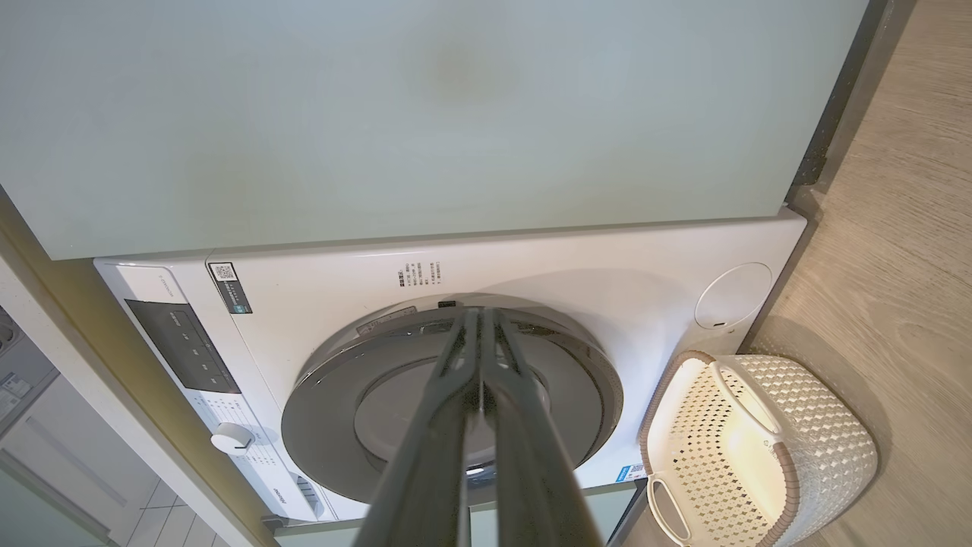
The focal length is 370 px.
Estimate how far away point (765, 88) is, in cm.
34.6
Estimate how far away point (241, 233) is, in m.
0.35
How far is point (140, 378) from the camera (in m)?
0.43
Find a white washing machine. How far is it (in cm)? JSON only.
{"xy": [291, 331], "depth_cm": 42.0}
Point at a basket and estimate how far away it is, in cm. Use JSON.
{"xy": [764, 477], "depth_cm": 54.3}
